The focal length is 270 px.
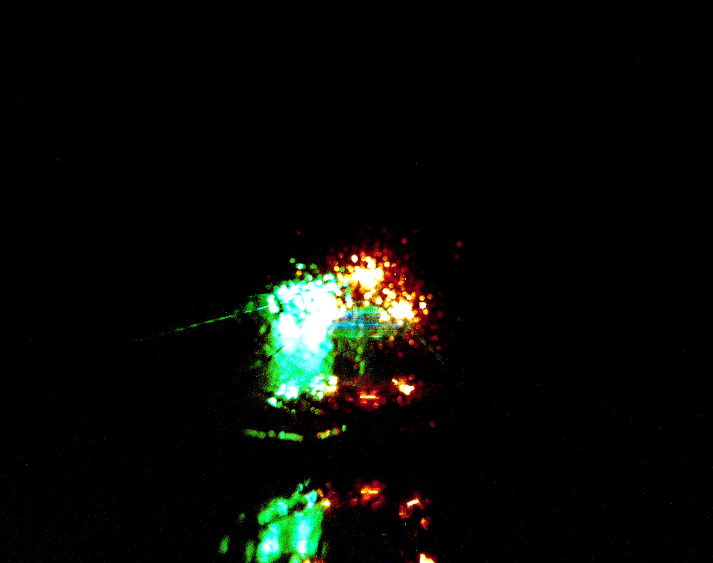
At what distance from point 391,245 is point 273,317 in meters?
7.38

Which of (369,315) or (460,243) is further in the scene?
(460,243)

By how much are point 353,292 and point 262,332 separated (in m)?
4.12

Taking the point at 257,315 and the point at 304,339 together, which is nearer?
the point at 304,339

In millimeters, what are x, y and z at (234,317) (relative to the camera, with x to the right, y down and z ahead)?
(-5311, 1567, 11159)

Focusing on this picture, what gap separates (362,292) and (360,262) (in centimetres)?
62

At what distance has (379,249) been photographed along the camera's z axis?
5439mm

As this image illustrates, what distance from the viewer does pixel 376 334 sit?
17.1 ft

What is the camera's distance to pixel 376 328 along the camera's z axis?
532cm

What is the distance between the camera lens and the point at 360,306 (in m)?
5.37

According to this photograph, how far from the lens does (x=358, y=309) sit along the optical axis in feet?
17.5

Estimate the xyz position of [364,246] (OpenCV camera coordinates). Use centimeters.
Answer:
(6, -67, 548)

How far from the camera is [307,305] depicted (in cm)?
1513

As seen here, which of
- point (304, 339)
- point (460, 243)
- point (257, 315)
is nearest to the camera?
point (304, 339)

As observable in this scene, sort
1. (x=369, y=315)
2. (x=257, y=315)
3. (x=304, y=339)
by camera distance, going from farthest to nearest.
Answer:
1. (x=257, y=315)
2. (x=304, y=339)
3. (x=369, y=315)

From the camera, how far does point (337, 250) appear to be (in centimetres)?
543

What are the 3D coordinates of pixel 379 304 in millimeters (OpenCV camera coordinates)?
(363, 495, 5402)

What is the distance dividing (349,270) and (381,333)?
1413 millimetres

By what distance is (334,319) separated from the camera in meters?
5.42

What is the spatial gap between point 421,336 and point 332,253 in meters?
3.53

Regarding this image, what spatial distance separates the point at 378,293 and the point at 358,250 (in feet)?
3.16

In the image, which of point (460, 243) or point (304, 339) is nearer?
point (304, 339)

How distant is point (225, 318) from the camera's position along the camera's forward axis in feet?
35.8
